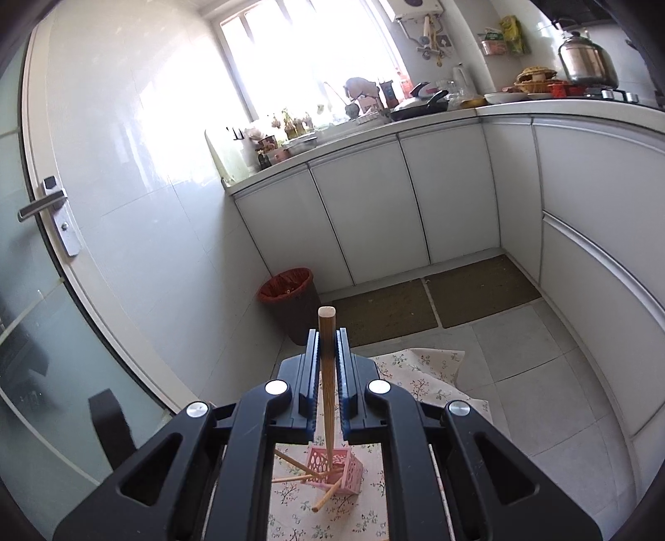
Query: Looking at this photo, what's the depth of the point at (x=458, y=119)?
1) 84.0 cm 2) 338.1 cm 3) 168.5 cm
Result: 1
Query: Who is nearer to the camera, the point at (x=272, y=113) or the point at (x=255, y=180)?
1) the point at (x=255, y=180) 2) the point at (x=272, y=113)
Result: 1
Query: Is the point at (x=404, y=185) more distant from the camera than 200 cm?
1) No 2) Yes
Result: 1
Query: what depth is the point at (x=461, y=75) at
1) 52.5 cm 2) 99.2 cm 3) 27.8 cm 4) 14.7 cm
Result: 2
